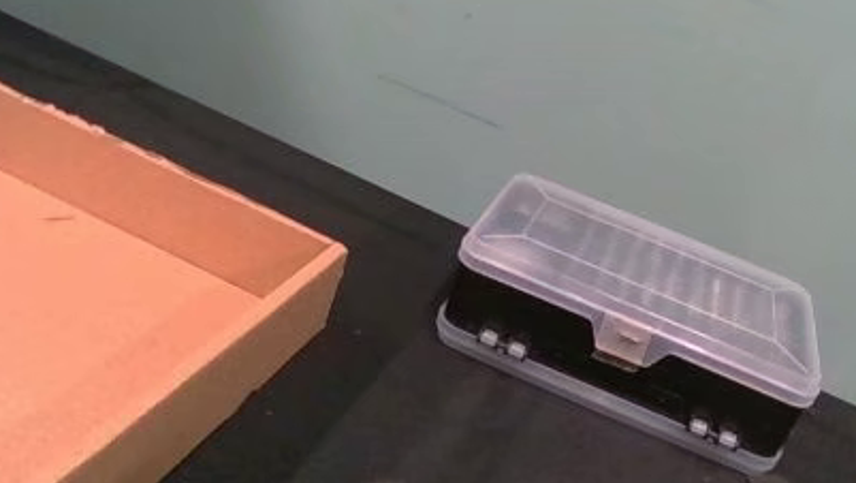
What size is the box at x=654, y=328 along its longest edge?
It's 15.1 centimeters long.

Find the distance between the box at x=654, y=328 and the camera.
Around 33.3 centimeters.

